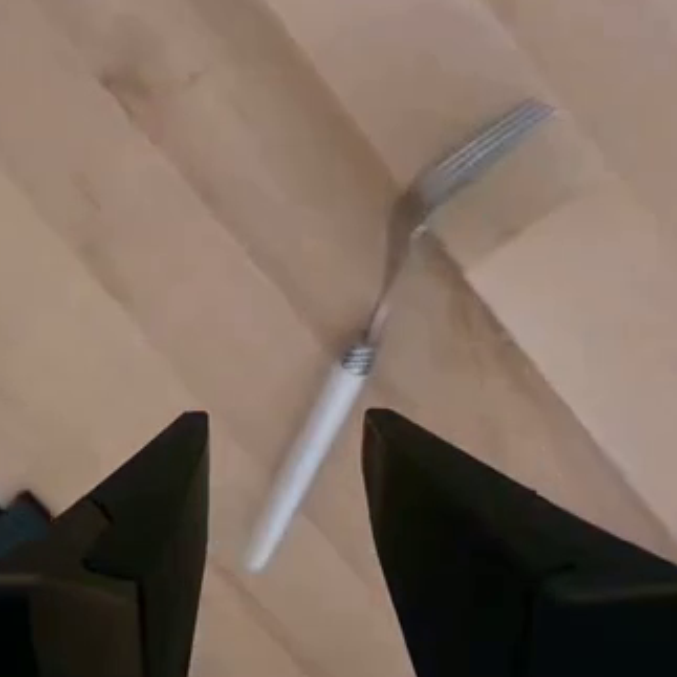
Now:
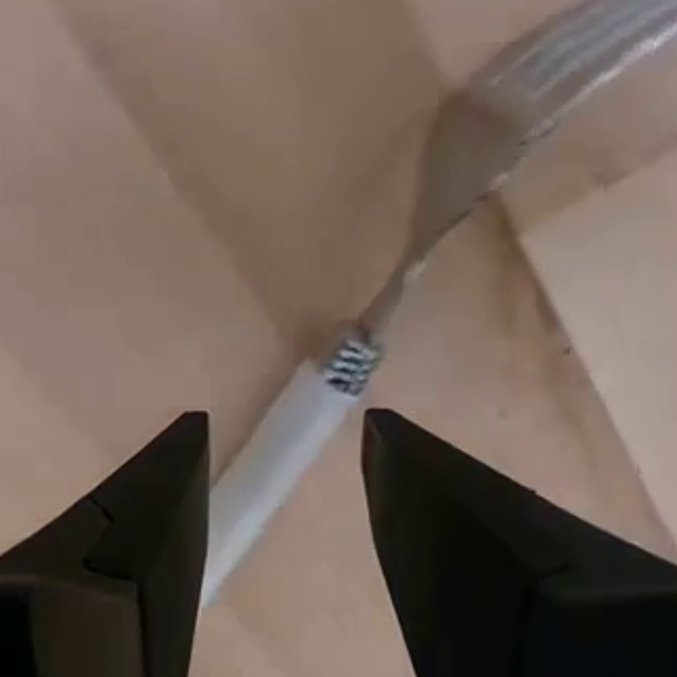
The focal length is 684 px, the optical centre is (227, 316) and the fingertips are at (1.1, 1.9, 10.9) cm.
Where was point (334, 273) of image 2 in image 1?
[344, 301]
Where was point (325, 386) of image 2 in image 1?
[344, 371]
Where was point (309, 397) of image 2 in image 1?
[336, 376]
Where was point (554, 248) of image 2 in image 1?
[487, 280]
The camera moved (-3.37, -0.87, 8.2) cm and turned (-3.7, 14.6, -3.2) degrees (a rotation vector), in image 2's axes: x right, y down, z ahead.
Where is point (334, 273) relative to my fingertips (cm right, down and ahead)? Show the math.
Match in image 1: (344, 301)
Lens distortion: small
Corrected for the turn = (344, 301) rotated by (3.7, -14.6, 3.2) degrees = (170, 259)
Shift in x = 170 − 334 = -164 px
Pixels from centre = 170 − 227 = -57 px
Depth = (focal length × move right − pixels from centre × move ahead) / shift = (684 × (-3.37) − (-57) × 8.2) / (-164) = (-2305.08 − (-467.4)) / (-164) = -1837.68 / (-164) = 11.2 cm
Right of the camera = (x − centre x) × depth / focal length = (334 − 227) × 11.2 / 684 = 1.8 cm
Down from the camera = (y − centre y) × depth / focal length = (273 − 316) × 11.2 / 684 = -0.7 cm
Offset = (right, down, depth) − fingertips = (1.8, -0.7, 11.2) − (1.1, 1.9, 10.9) = (0.7, -2.6, 0.3) cm
Is that point where the fingertips would close? no
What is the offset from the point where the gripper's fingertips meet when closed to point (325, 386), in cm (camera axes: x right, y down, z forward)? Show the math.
Match in image 1: (344, 371)
Lens distortion: small
Corrected for the turn = (344, 371) rotated by (3.7, -14.6, 3.2) degrees = (166, 328)
Shift in x = 166 − 325 = -159 px
Pixels from centre = 166 − 227 = -61 px
Depth = (focal length × move right − pixels from centre × move ahead) / shift = (684 × (-3.37) − (-61) × 8.2) / (-159) = (-2305.08 − (-500.2)) / (-159) = -1804.88 / (-159) = 11.4 cm
Right of the camera = (x − centre x) × depth / focal length = (325 − 227) × 11.4 / 684 = 1.6 cm
Down from the camera = (y − centre y) × depth / focal length = (386 − 316) × 11.4 / 684 = 1.2 cm
Offset = (right, down, depth) − fingertips = (1.6, 1.2, 11.4) − (1.1, 1.9, 10.9) = (0.5, -0.7, 0.5) cm
Is that point where the fingertips would close? maybe
